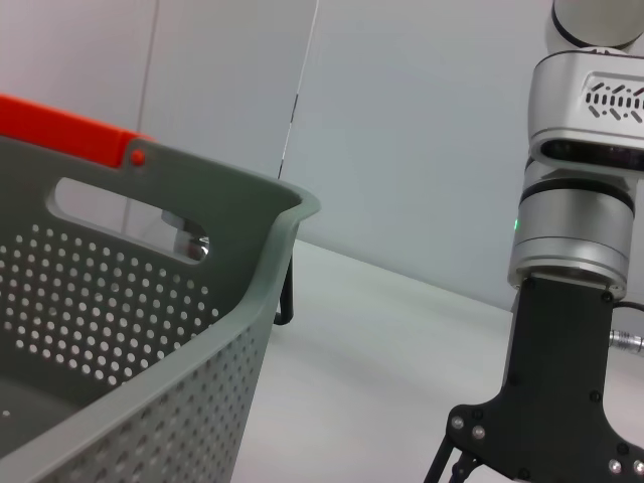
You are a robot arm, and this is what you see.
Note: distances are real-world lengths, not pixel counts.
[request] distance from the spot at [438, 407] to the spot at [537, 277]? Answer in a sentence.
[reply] A straight line from the spot at [438, 407] to the spot at [537, 277] would be 0.270 m long.
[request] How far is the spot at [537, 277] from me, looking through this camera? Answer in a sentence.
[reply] The range from the camera to the spot at [537, 277] is 0.303 m.
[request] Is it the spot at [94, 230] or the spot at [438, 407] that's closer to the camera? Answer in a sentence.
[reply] Between the spot at [94, 230] and the spot at [438, 407], the one more in the foreground is the spot at [94, 230].
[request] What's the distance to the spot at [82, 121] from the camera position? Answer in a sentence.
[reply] From the viewpoint of this photo, the spot at [82, 121] is 0.367 m away.
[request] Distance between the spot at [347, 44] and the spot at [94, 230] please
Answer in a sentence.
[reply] As the crow flies, the spot at [347, 44] to the spot at [94, 230] is 0.588 m.
